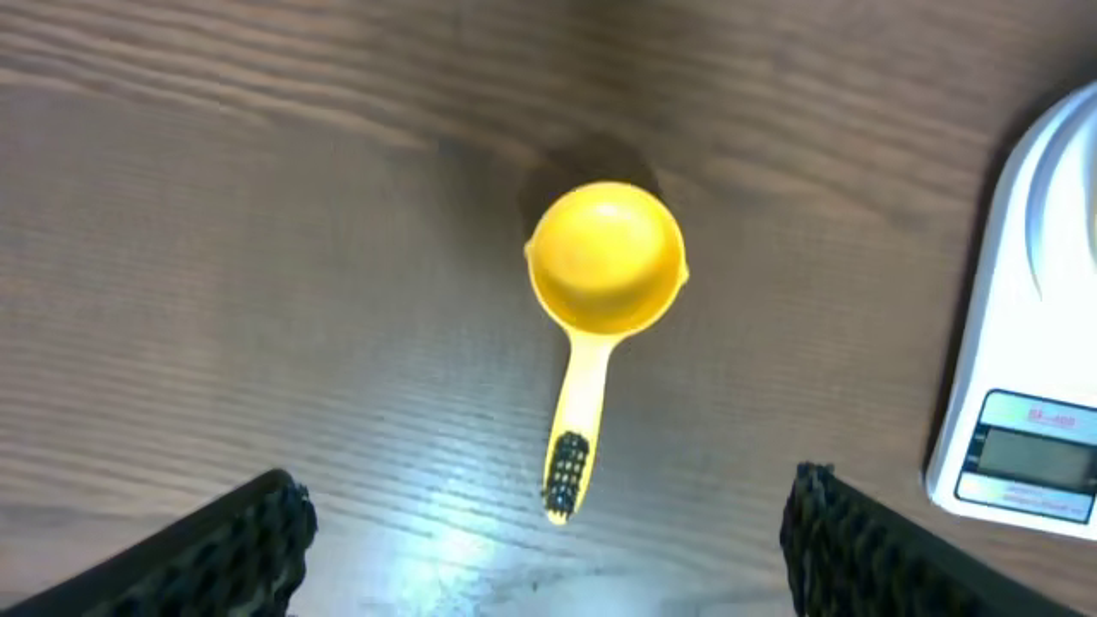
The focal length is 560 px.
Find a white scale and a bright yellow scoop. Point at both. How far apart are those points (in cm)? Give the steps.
White scale: at (1012, 472), depth ≈ 25.4 cm
Bright yellow scoop: at (604, 249), depth ≈ 25.1 cm
Difference in the image plane ≈ 21.5 cm
Depth difference = 25.4 − 25.1 = 0.3 cm
Straight-line distance = √(difference in the image plane² + depth difference²) = √(21.5² + 0.3²) = 21.5 cm
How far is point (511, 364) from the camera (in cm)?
26.0
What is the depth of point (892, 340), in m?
0.27
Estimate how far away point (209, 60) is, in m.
0.25
